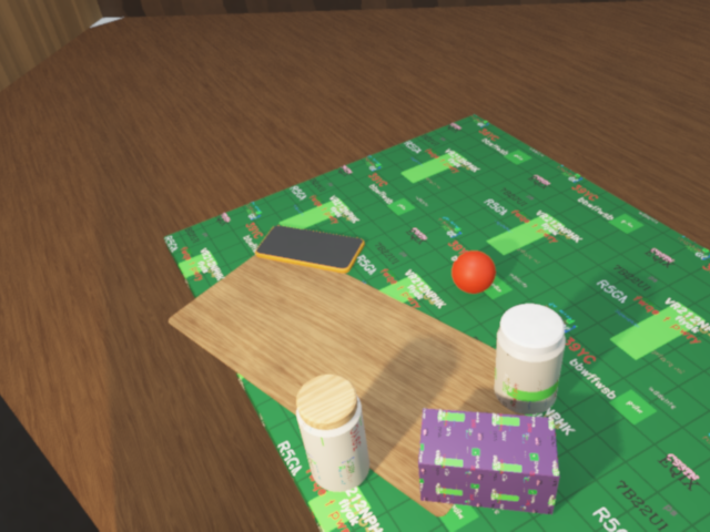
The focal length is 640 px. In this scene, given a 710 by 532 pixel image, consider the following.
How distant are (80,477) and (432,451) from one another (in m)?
1.413

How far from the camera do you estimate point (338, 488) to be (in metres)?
0.662

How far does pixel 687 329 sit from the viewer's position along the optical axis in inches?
31.41

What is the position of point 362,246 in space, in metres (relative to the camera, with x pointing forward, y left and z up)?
(0.967, -0.010, 0.029)

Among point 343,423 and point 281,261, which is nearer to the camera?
point 343,423

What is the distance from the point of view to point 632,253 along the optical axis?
2.983ft

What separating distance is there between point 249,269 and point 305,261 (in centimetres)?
8.8

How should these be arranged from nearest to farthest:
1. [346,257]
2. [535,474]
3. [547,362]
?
[535,474], [547,362], [346,257]

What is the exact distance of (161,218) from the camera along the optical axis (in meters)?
2.600

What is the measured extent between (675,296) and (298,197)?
58.3 centimetres

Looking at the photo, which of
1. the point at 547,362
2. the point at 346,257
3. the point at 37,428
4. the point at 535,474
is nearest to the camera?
the point at 535,474

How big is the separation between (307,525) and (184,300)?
958mm

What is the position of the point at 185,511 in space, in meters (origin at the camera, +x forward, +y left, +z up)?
(1.600, 0.427, -0.620)

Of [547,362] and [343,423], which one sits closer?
[343,423]

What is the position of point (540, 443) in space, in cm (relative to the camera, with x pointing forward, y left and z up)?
(61.8, -17.4, -16.7)

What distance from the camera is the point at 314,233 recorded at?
1001mm

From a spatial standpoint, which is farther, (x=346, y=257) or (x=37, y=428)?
(x=37, y=428)

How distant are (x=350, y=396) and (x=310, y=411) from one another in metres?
0.041

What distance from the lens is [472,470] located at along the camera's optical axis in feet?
1.992

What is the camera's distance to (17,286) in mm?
2359

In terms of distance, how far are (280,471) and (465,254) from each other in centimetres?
103.2

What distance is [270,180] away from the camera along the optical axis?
2735 mm

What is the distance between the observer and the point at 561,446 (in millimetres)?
694
